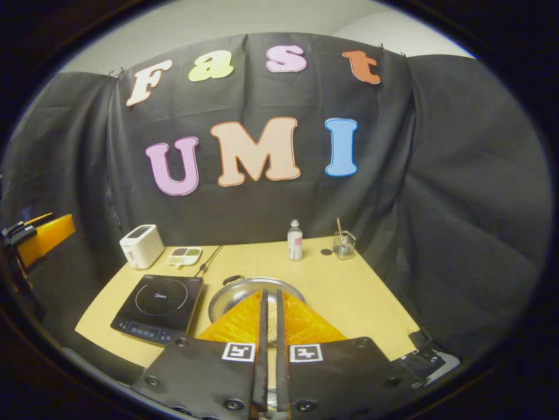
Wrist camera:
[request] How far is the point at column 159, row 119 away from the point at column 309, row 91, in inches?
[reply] Approximately 28.0 inches.
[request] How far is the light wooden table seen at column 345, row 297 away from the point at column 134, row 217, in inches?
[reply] Approximately 43.3 inches.
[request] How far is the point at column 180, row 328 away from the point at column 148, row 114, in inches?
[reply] Approximately 40.2 inches.
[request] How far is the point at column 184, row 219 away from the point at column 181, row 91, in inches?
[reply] Approximately 28.6 inches.
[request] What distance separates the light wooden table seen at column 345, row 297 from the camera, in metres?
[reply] Roughly 0.524 metres from the viewpoint.
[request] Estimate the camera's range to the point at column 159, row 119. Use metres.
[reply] Somewhere near 0.657 metres.
